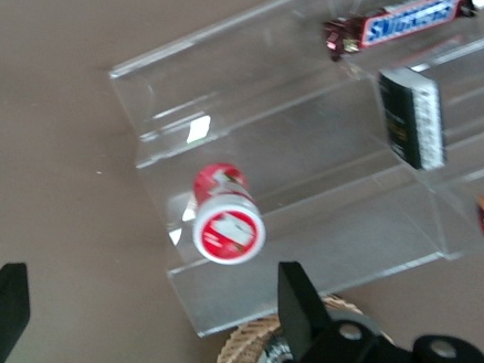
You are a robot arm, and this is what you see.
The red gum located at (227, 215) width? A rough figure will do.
50 mm
